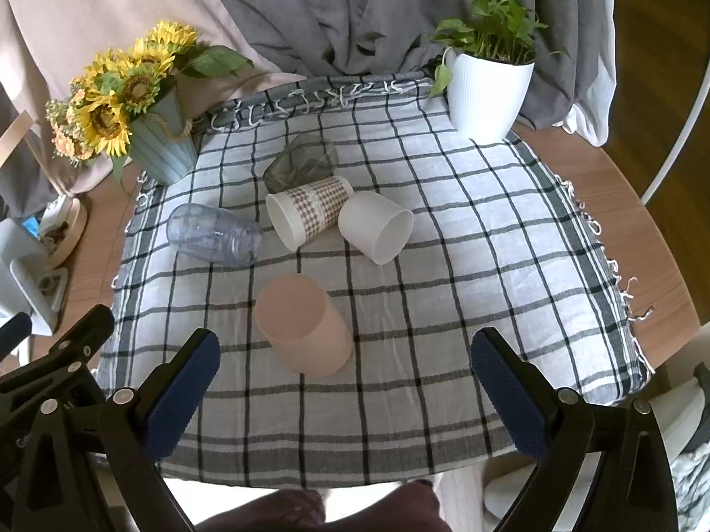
Would someone who claims the checked cloth @ (503, 251) lies left of the image centre be mistaken?
Answer:
yes
Does the left side of the frame lie nearer to the white plant pot @ (486, 91) than the right side does?
Answer:
no
Would you be wrong to say the white plant pot @ (486, 91) is in neither the centre nor the left of the picture?
Answer:
no
Which side border of the image, left or right, has more space between it and the checked cloth @ (503, 251)?
Answer:
left
If a horizontal line swept down the image from its top edge, which would it touch first, the pink cup @ (305, 328) or the white cup @ (375, 224)?
Answer:
the white cup
